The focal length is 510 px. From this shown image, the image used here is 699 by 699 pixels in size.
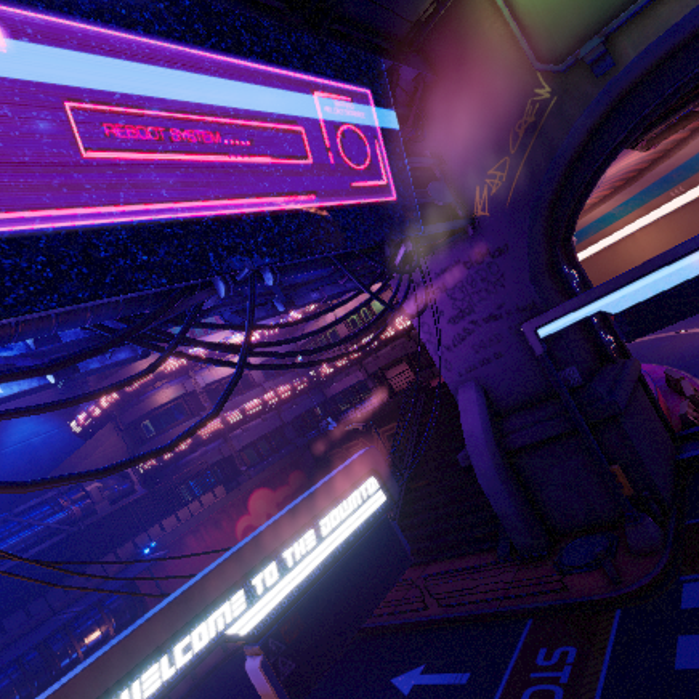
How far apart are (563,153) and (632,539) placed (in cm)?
1139

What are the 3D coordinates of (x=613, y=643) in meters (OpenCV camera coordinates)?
(6.25, 6.96, 11.47)

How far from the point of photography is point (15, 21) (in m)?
6.50

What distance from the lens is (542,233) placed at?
55.4ft

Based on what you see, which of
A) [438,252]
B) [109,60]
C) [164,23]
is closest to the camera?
[109,60]

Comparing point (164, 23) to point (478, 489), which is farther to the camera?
point (478, 489)

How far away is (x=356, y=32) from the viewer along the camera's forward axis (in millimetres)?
12304

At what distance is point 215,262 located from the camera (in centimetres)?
827

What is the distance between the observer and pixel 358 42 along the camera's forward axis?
12772 millimetres

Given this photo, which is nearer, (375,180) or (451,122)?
(375,180)

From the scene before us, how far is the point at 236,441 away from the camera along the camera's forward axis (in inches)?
1325

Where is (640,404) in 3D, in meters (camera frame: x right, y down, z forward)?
(10.10, 1.92, 16.96)

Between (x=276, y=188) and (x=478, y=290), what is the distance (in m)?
9.46

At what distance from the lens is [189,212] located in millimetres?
8028

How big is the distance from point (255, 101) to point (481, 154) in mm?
8751

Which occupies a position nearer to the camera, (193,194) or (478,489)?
(193,194)

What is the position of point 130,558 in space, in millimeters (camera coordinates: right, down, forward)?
(-10951, 10619, 26598)

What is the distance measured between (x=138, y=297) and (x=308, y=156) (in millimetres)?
4405

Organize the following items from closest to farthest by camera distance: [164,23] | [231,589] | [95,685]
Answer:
[95,685]
[231,589]
[164,23]

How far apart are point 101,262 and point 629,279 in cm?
1154

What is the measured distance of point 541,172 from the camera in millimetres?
14874

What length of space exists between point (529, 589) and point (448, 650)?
307cm

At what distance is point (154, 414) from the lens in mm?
32890
